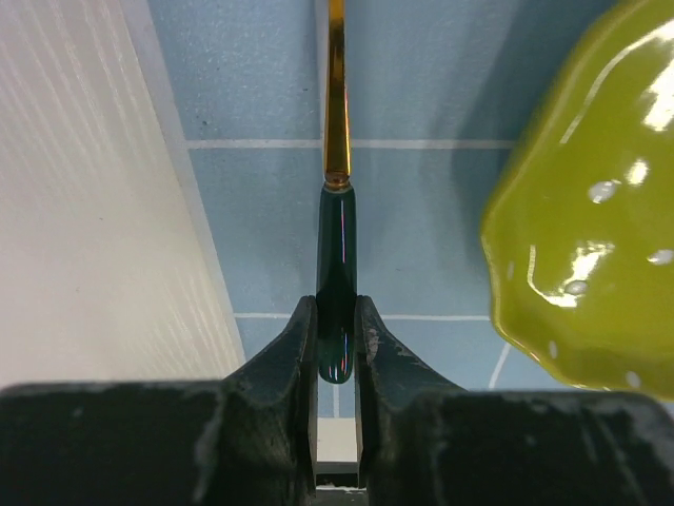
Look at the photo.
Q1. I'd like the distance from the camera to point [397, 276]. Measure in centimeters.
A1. 16.4 cm

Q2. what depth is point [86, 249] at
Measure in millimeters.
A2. 159 mm

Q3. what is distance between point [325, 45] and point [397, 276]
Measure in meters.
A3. 0.089 m

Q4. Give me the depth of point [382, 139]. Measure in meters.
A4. 0.126 m

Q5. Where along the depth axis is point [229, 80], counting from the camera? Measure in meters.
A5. 0.116 m

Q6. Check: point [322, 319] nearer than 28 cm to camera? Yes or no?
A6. yes

